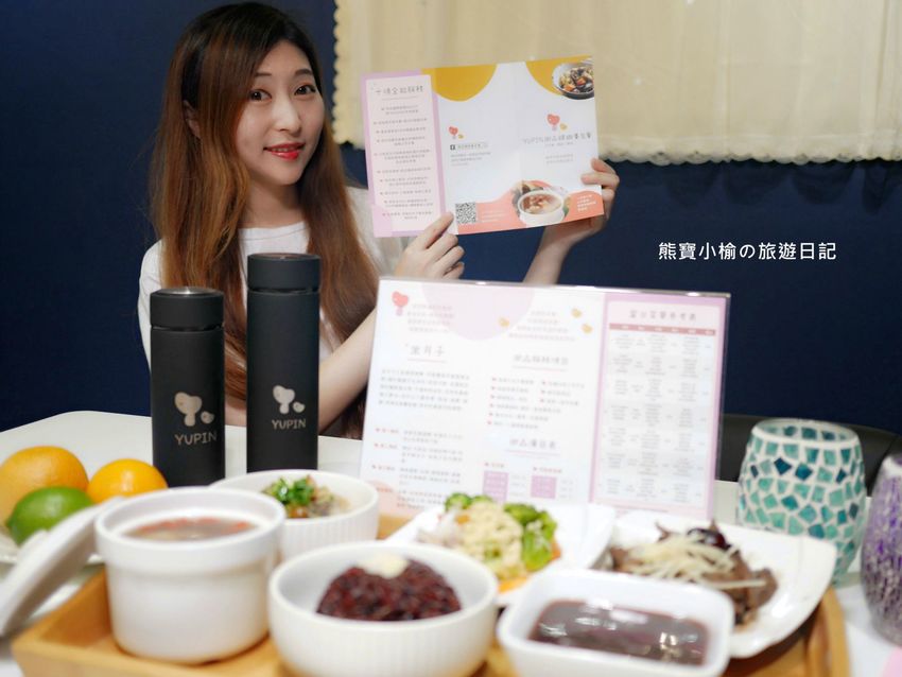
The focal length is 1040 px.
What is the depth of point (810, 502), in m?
0.752
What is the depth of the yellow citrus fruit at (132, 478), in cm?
81.1
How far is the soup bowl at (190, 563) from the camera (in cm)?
66.0
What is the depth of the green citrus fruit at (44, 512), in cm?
77.8
